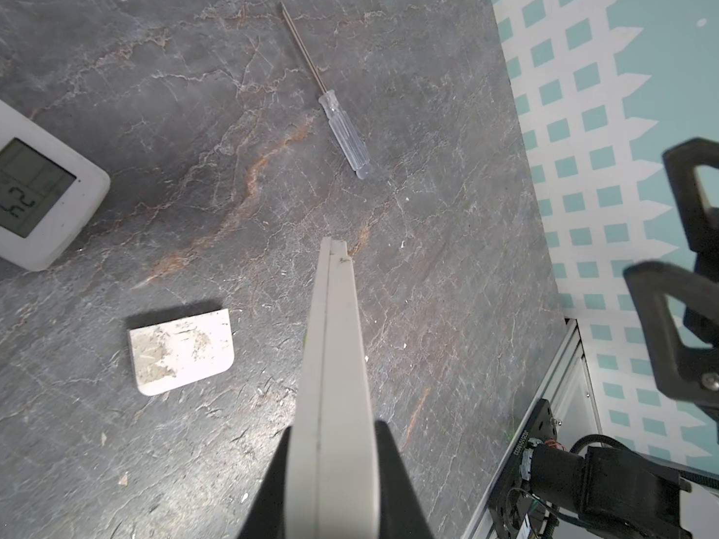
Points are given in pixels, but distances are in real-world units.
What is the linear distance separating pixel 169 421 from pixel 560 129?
2.204 ft

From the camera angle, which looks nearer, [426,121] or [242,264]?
[242,264]

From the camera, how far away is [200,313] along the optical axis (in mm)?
201

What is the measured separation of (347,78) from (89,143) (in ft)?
0.713

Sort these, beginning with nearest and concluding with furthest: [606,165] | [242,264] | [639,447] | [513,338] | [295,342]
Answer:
[242,264] < [295,342] < [513,338] < [606,165] < [639,447]

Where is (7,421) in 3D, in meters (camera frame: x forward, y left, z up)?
(0.140, 0.163, -0.066)

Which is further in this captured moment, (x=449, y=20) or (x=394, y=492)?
(x=449, y=20)

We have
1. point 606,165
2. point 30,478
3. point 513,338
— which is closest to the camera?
point 30,478

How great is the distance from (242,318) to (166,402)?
0.063 metres

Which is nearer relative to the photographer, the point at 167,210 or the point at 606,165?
the point at 167,210

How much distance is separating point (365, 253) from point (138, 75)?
206 mm

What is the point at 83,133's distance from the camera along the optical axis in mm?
163

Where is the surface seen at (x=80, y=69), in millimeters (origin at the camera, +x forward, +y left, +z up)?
(163, 153, 102)

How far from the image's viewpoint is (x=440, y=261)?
38.5 cm

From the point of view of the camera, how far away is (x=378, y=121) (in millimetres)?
327

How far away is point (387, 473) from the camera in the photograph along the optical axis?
74 millimetres

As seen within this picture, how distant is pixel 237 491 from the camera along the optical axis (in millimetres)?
213

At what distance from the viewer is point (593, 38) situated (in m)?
0.509

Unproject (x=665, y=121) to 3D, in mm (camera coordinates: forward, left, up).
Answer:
(497, -431, 198)

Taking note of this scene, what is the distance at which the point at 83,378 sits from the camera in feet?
0.524

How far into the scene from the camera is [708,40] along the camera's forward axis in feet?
1.458

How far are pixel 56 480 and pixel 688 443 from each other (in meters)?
0.902

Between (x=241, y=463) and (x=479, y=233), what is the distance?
37.4 cm
